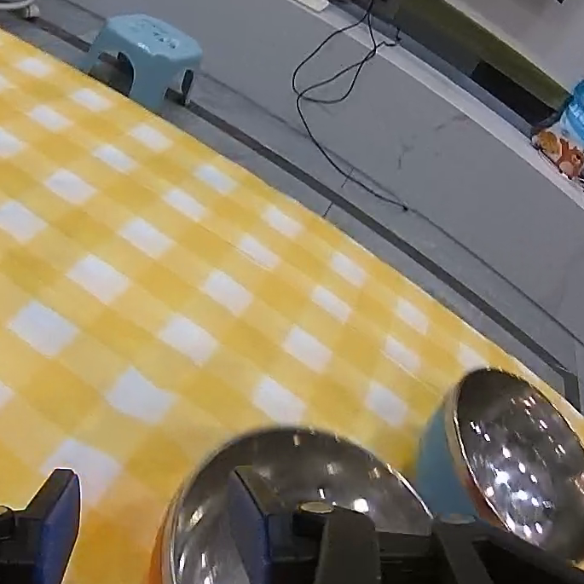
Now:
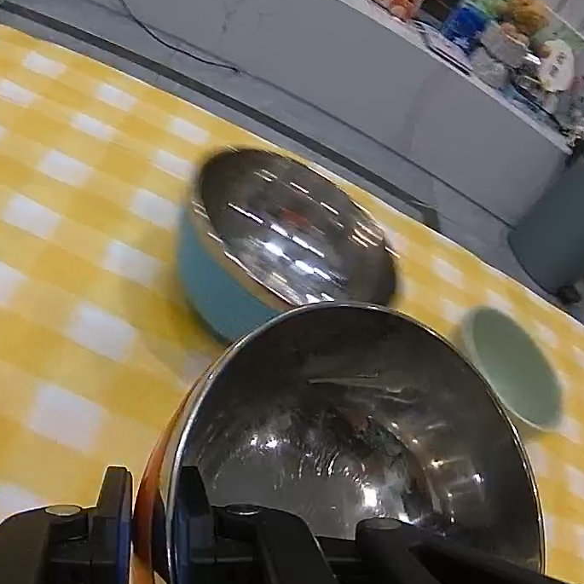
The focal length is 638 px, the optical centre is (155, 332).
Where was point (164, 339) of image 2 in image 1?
hidden
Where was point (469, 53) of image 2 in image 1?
out of view
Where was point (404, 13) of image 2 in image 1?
[572, 170]
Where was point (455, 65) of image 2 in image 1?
out of view
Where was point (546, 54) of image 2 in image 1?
out of view
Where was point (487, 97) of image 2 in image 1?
out of view
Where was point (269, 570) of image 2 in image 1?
on the gripper
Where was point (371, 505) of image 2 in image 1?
out of view
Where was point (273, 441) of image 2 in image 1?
out of view
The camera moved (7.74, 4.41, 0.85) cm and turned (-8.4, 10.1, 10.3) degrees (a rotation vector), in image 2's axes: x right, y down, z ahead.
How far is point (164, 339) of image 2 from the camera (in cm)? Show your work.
Match in image 1: hidden, so can't triangulate
Estimated depth: about 33.8 cm
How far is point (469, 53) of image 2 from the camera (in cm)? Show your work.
Match in image 1: out of view, so can't triangulate
Estimated depth: about 153.0 cm
